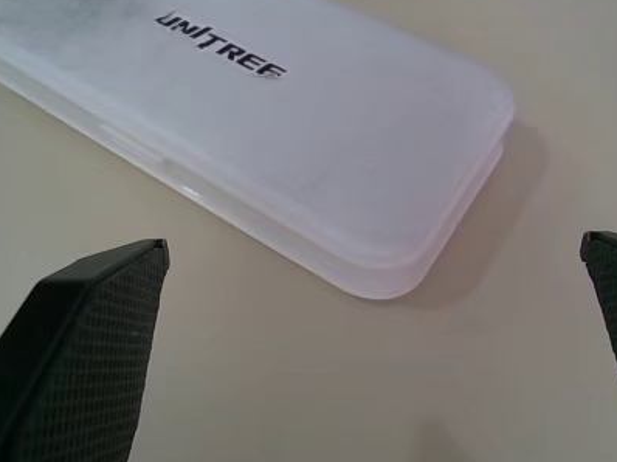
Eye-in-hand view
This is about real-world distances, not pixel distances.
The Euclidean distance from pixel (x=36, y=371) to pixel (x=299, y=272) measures 11.9 centimeters.
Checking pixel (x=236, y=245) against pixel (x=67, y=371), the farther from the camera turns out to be pixel (x=236, y=245).
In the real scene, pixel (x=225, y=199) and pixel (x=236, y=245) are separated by 1.7 centimeters, point to point.
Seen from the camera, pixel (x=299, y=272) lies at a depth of 18.0 centimeters.
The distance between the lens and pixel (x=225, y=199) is 17.5 centimeters.
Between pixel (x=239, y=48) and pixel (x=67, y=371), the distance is 14.1 centimeters.
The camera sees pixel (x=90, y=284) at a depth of 7.5 centimeters.
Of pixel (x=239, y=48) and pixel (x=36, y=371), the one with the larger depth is pixel (x=239, y=48).
